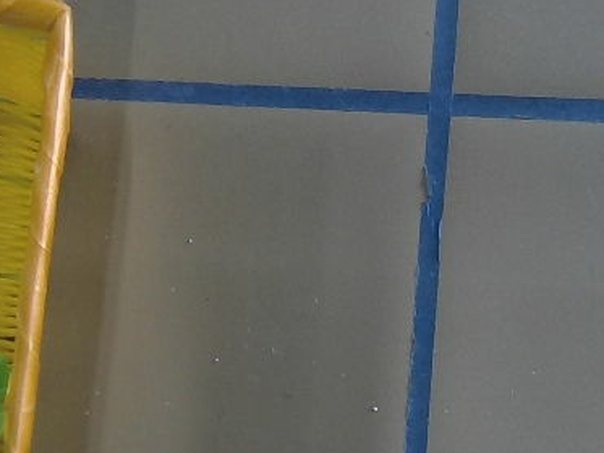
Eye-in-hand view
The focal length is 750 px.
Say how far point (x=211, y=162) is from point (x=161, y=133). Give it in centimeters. 2.8 centimetres.
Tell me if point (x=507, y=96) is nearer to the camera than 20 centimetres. No.
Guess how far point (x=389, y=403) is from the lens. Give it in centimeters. 34.0 centimetres.
